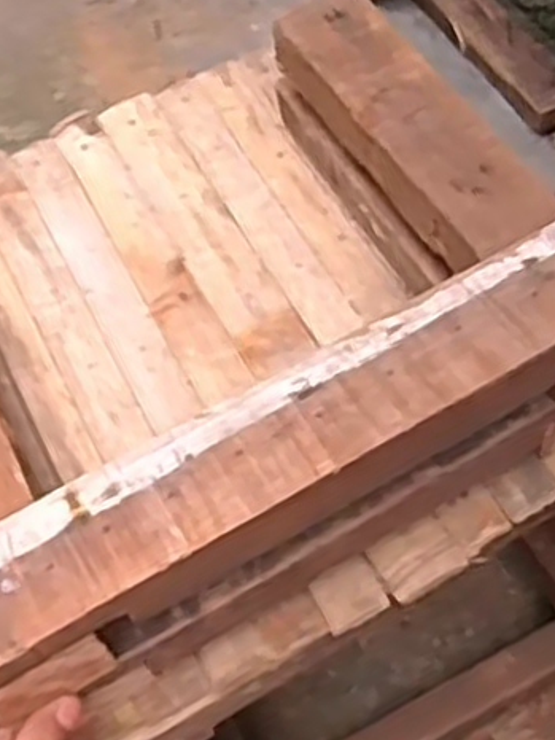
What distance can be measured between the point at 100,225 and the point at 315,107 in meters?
0.16

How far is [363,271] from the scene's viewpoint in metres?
0.63

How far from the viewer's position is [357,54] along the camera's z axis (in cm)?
58.7

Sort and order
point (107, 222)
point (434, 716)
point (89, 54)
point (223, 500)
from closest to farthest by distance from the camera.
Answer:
1. point (223, 500)
2. point (107, 222)
3. point (434, 716)
4. point (89, 54)

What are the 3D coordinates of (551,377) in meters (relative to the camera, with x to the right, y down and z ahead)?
(0.124, 0.003, 0.473)

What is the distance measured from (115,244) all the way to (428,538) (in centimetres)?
27.2

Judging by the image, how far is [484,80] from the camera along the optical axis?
121.5 centimetres

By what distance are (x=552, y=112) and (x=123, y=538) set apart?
2.888 ft

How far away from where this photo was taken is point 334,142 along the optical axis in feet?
2.00

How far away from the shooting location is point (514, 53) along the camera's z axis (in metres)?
1.18

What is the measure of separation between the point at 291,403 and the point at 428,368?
0.202 feet

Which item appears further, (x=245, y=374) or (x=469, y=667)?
(x=469, y=667)

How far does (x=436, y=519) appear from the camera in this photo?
548mm

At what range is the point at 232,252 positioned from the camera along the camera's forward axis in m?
0.65

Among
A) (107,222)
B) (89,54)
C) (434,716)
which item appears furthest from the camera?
(89,54)

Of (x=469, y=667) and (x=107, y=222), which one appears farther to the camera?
(x=469, y=667)

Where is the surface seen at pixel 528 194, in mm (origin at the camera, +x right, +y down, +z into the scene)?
(125, -87, 516)

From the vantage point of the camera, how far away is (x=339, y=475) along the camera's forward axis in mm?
447

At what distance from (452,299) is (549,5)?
85.4 centimetres

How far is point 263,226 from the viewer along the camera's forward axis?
25.89 inches

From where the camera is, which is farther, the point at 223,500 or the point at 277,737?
the point at 277,737

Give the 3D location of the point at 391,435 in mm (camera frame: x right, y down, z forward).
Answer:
(49, 27, 446)

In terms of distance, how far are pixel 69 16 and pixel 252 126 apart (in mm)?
730
